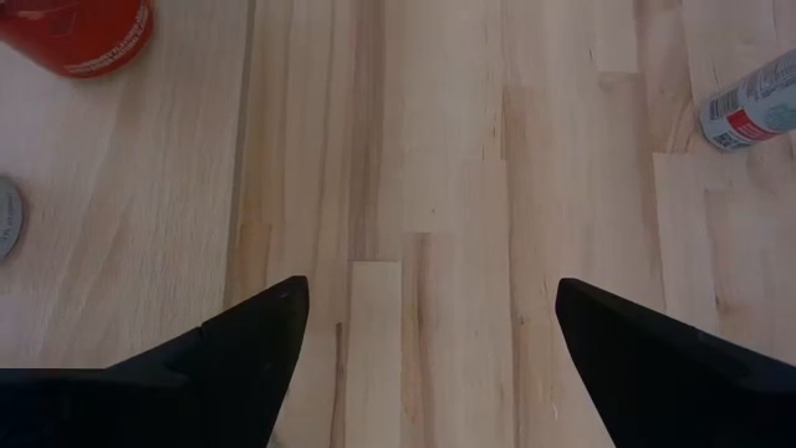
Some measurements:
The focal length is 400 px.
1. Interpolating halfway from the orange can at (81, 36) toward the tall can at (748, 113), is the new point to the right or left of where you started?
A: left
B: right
B
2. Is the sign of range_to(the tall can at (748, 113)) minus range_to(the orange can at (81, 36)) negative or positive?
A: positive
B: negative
A
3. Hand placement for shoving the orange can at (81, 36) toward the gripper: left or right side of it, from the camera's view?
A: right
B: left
B
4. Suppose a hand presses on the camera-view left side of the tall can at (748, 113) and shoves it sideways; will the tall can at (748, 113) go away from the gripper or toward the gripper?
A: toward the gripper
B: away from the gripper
B
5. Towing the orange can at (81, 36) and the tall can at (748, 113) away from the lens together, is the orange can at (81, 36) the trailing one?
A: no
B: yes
B
